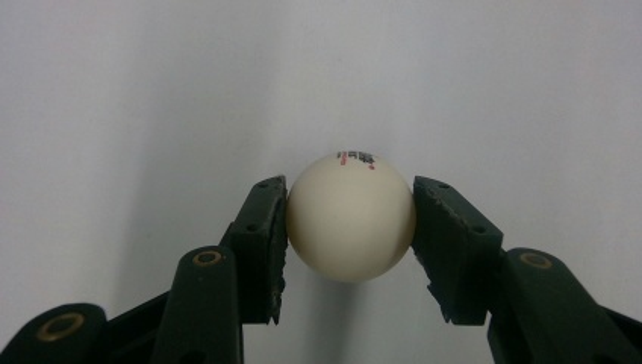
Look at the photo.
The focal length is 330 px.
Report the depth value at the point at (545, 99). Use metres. about 0.140 metres
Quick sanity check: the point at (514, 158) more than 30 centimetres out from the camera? no
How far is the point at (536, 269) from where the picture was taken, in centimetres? about 6.2 centimetres
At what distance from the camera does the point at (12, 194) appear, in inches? about 6.1 inches
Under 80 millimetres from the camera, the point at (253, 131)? no
